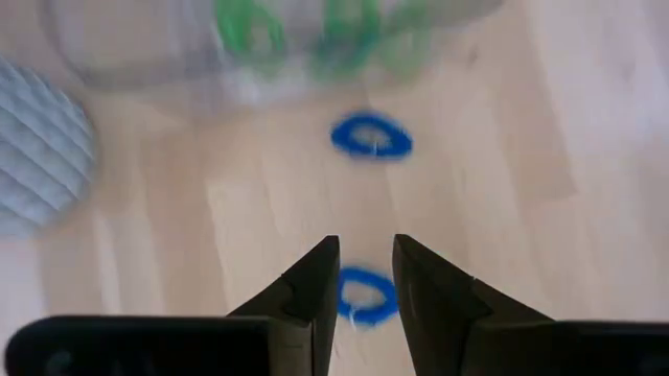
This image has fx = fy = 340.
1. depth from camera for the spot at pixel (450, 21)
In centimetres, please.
The range from the camera to the spot at pixel (450, 21) is 27.8 cm.
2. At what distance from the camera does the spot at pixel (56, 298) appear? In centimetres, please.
The depth of the spot at pixel (56, 298) is 26.5 cm.
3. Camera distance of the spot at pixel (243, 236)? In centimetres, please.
The spot at pixel (243, 236) has a depth from the camera of 26.5 cm.
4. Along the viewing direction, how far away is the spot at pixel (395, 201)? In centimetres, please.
From where the picture was taken, the spot at pixel (395, 201) is about 26.4 cm away.
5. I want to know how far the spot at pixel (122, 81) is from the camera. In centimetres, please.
The depth of the spot at pixel (122, 81) is 28.1 cm.
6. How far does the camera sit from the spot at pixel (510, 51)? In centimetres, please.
The distance from the camera to the spot at pixel (510, 51) comes out to 27.4 cm.
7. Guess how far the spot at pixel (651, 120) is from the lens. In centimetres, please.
From the lens, the spot at pixel (651, 120) is about 26.5 cm away.
